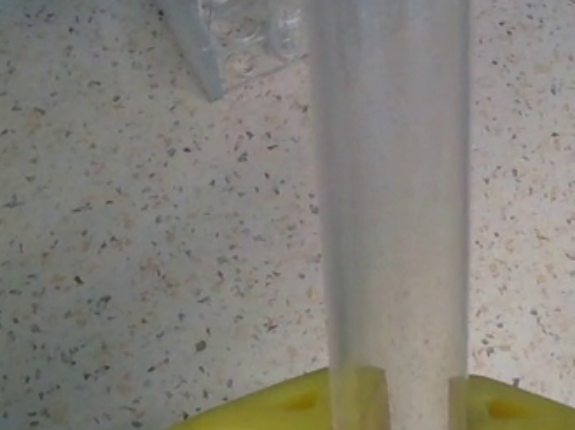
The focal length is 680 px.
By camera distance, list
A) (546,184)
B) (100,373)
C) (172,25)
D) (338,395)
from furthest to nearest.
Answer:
(172,25) > (546,184) > (100,373) > (338,395)

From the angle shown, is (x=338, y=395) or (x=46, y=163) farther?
(x=46, y=163)

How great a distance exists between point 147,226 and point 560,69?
18.1 centimetres

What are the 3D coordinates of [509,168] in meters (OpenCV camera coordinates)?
(0.089, -0.018, 0.263)

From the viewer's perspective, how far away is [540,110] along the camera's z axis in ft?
0.892

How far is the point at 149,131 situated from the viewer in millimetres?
268

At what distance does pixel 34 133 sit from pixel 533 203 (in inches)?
7.56

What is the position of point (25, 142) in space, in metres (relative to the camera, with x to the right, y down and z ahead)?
(-0.095, -0.027, 0.266)

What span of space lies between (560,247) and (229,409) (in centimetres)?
20.5

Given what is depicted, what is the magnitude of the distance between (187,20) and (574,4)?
0.171 metres

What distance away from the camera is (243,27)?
0.281m

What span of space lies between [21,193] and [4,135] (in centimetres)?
2.5

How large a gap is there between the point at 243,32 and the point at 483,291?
0.463 feet

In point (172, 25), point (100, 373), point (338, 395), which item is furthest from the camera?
point (172, 25)

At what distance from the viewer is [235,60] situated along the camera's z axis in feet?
0.909

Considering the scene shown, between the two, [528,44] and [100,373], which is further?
[528,44]

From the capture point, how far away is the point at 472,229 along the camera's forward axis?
0.255m

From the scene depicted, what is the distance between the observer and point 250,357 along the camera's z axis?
0.791ft

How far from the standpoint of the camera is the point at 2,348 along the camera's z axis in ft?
0.797

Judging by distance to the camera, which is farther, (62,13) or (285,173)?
(62,13)

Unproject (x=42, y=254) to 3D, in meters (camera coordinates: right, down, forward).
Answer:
(-0.084, 0.013, 0.253)

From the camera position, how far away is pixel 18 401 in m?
0.238

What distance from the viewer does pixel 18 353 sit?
24.2 centimetres
